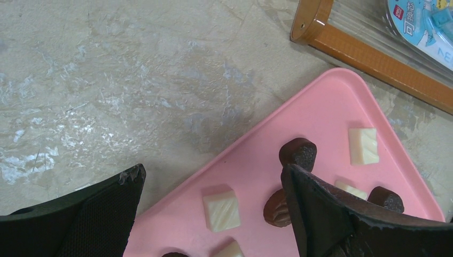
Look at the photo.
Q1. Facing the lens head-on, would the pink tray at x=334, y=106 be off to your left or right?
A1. left

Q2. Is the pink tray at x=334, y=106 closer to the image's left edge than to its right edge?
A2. no

